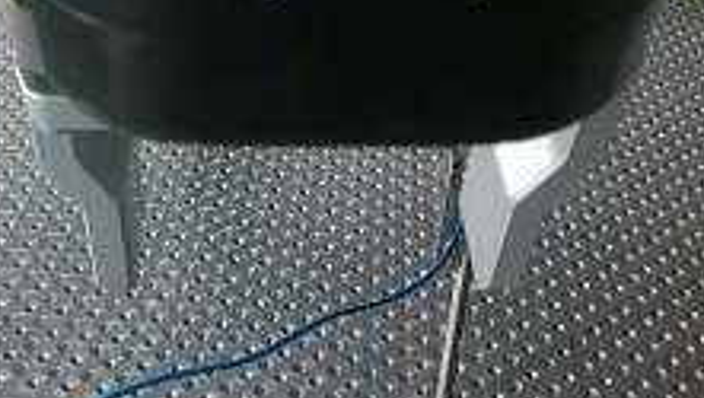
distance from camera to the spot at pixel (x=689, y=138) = 77 cm
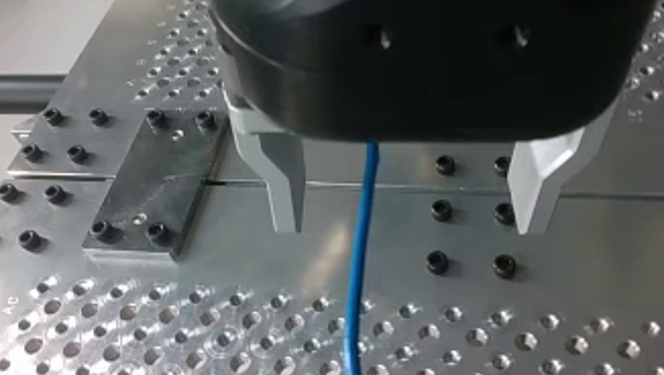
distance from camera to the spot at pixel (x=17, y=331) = 30 cm
